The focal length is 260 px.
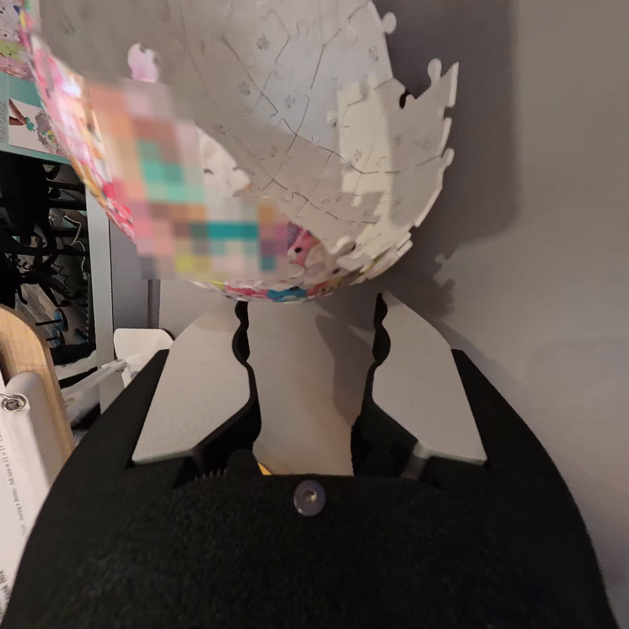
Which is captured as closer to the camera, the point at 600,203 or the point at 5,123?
the point at 600,203

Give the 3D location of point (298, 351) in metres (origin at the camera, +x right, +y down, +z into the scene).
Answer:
(-0.013, 0.029, 0.208)

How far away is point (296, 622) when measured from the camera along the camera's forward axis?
3.6 centimetres

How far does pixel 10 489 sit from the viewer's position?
0.622ft

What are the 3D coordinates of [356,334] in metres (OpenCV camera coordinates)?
(0.028, 0.014, 0.177)

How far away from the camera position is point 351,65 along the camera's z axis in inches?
4.56

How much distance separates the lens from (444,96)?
10.0 cm

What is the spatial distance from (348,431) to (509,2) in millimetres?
239

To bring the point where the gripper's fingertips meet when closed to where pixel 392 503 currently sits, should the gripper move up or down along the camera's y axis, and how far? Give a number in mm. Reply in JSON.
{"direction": "down", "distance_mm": 44}

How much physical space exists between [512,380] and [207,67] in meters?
0.197

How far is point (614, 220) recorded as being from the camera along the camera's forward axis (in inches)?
4.13

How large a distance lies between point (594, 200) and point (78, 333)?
3302 mm

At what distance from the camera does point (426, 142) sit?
0.351 ft

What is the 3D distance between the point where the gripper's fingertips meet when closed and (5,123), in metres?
0.268

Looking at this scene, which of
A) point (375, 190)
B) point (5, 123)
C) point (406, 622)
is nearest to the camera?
point (406, 622)

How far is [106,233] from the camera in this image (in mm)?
342

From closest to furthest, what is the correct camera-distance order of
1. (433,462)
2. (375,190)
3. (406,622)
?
(406,622) < (433,462) < (375,190)

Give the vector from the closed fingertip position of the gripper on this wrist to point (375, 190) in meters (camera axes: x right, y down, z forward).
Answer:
(0.029, -0.048, -0.022)

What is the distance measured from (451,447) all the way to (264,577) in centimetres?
4.6

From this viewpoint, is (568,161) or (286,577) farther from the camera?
(568,161)

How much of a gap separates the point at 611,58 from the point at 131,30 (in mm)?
164

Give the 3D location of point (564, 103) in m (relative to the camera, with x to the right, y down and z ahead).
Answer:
(0.101, -0.085, 0.106)

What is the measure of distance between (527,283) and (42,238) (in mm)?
1730

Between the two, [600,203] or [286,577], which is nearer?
[286,577]

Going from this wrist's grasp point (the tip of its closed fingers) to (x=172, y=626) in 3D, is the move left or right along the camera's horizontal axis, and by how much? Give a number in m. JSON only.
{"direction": "left", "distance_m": 0.018}

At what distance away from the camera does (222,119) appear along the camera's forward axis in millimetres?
117

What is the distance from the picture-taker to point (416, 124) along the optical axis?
110 millimetres
